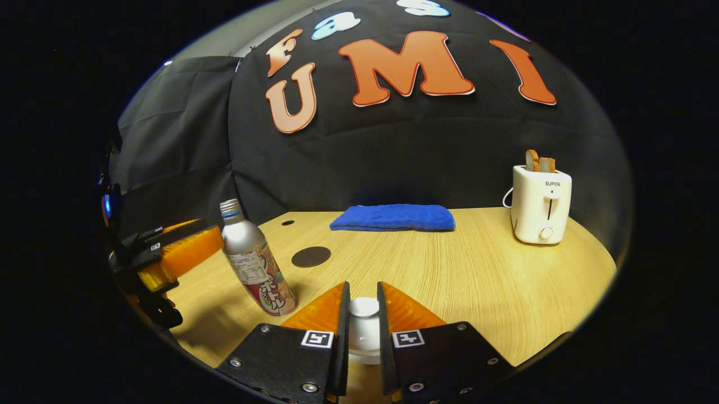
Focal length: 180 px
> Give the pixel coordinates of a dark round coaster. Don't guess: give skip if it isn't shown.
(310, 256)
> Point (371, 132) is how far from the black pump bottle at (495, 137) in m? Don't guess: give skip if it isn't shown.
skip
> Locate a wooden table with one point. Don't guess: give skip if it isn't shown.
(477, 280)
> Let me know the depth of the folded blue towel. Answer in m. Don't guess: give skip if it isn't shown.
around 0.443m
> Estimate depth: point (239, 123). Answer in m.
around 0.671m
